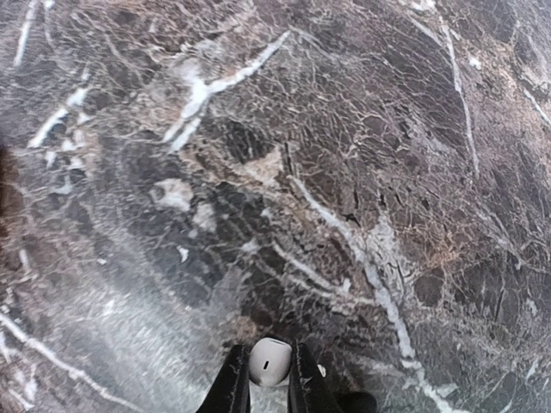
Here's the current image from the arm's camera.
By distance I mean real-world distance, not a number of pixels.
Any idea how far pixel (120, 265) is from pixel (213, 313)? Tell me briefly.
4.2 centimetres or so.
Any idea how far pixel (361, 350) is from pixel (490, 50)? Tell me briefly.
17.1 centimetres or so.
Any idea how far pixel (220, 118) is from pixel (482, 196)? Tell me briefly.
12.1 centimetres or so.
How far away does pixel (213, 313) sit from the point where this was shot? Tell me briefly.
About 10.6 centimetres from the camera.
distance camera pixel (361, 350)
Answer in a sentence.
The depth is 10.7 centimetres.
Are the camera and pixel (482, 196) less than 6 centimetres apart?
no
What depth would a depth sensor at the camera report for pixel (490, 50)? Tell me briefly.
Roughly 11.6 centimetres.
